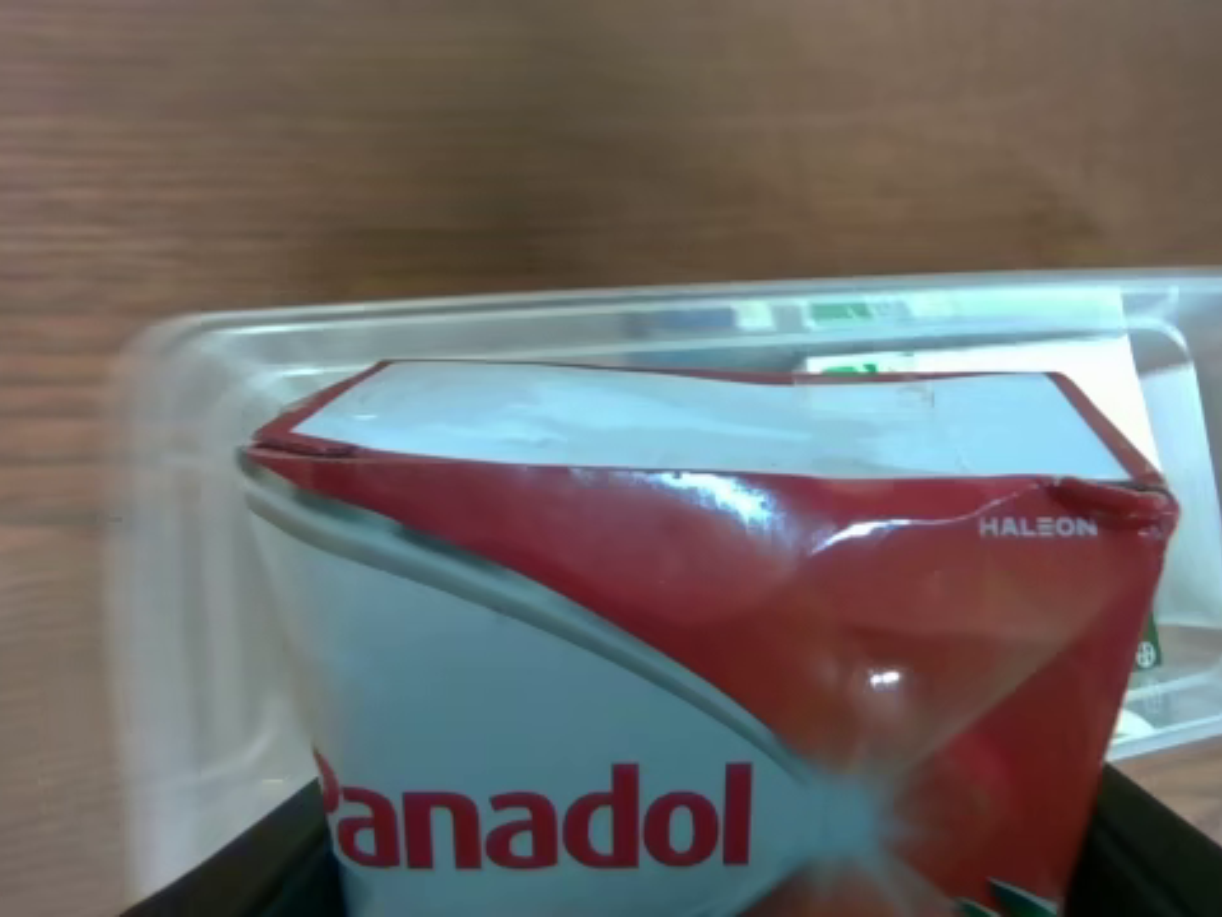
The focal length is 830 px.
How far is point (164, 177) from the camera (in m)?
0.269
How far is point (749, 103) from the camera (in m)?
0.325
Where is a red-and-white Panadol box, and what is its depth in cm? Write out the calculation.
Pixel: (716, 615)
Opposite edges: (288, 639), (1136, 639)
Span in the image = 1136 - 288 = 848 px
Actual span ≈ 6.3 cm
Depth = focal length × actual span / span in the image = 830 × 6.3 / 848 = 6.2 cm
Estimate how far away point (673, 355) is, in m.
0.255
